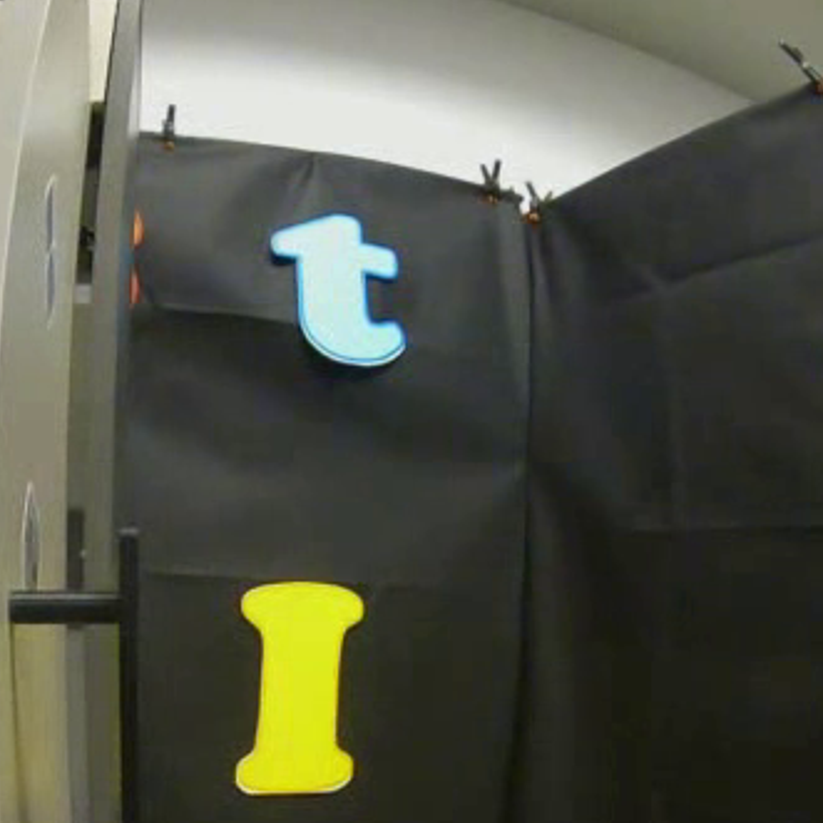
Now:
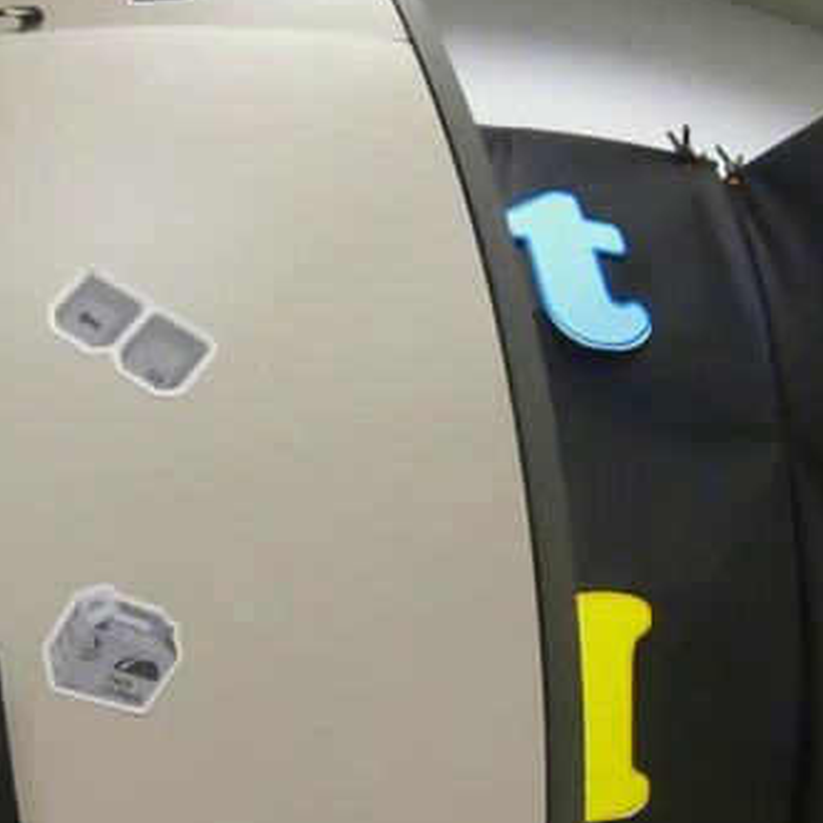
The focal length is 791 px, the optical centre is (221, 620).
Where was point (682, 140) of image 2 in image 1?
[492, 173]
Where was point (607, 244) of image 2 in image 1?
[379, 268]
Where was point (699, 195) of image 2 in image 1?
[494, 226]
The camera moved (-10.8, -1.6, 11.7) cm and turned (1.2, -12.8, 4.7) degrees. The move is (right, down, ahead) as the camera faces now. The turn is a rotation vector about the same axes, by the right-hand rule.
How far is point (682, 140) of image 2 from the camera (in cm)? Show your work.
Match in image 1: (492, 173)
Lens distortion: too large to triangulate
Depth: about 93.2 cm
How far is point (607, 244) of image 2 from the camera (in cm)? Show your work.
Match in image 1: (379, 268)
Lens distortion: too large to triangulate
Depth: about 89.4 cm
